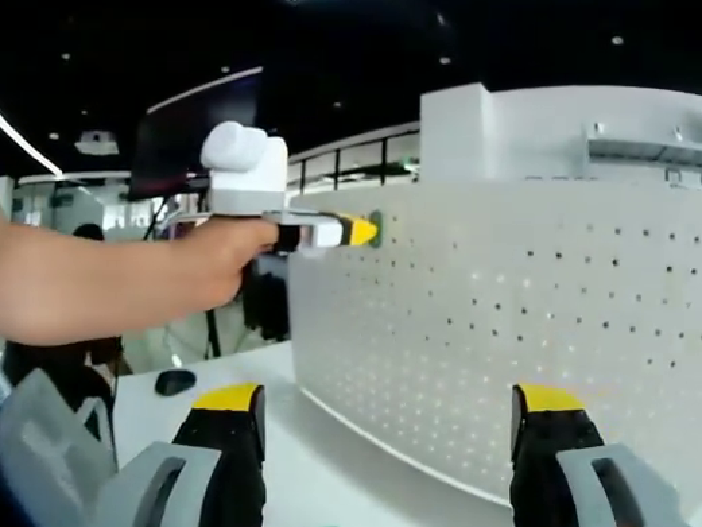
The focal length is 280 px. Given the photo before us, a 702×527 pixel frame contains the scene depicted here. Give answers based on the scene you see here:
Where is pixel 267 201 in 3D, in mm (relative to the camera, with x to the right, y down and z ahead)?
(-70, -50, 225)

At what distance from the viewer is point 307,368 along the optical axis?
19.48 inches

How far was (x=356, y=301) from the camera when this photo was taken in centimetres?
37.7

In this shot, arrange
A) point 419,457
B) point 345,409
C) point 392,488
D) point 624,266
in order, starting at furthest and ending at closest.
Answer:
1. point 345,409
2. point 419,457
3. point 392,488
4. point 624,266

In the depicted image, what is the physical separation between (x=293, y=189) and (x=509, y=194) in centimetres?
544.3

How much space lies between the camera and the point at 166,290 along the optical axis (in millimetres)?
191

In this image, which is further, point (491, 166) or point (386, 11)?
point (491, 166)

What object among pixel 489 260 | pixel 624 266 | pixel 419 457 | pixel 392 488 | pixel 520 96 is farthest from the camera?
pixel 520 96

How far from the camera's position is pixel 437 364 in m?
0.29

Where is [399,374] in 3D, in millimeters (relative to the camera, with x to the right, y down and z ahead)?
(57, 137, 330)

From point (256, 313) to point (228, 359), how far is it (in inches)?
90.71

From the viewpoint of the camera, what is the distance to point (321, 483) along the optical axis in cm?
29.3

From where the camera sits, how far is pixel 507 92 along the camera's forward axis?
2196 millimetres

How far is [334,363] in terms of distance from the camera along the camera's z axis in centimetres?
42.9

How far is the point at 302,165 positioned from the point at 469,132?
3543mm

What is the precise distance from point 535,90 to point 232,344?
3.84m

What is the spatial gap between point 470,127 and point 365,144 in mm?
2255

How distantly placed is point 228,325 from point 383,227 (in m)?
3.06

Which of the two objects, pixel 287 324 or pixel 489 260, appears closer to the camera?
pixel 489 260

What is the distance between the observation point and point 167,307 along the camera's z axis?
7.76 inches

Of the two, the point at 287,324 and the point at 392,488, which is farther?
the point at 287,324

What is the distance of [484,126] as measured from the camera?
7.468ft

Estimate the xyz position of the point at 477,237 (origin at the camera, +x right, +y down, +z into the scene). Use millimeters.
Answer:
(116, -23, 243)
